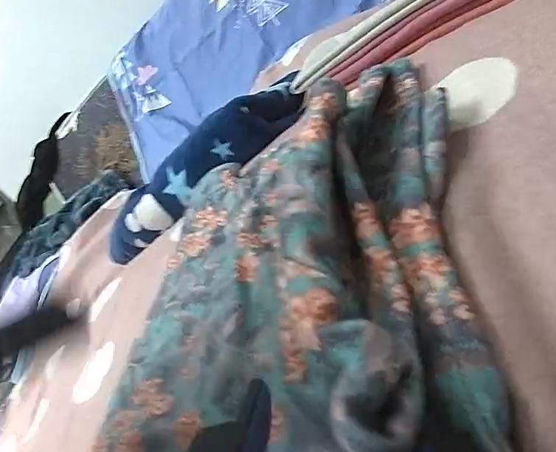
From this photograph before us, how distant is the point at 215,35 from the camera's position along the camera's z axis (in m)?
1.147

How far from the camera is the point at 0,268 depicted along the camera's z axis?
10.005 feet

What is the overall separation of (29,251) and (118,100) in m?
0.559

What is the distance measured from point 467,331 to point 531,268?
1.26 inches

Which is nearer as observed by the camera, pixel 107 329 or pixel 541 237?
pixel 541 237

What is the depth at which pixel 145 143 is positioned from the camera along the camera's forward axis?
4.175ft

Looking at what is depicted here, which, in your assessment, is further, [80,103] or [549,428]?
[80,103]

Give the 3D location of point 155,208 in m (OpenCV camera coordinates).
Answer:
(-0.173, -0.027, 0.623)

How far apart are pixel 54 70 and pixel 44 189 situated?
456 mm

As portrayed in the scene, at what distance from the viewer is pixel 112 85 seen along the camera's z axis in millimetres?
1348

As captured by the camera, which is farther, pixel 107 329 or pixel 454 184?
pixel 107 329

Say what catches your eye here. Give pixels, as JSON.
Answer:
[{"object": "floral garment", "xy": [331, 279]}]

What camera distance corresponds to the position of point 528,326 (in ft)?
0.381

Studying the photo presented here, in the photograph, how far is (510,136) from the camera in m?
0.175

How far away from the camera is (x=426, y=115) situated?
21.0cm

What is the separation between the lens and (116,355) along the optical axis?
1.232ft

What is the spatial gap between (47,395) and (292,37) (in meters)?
0.930

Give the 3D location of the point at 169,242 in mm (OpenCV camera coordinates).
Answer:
(-116, 17, 477)
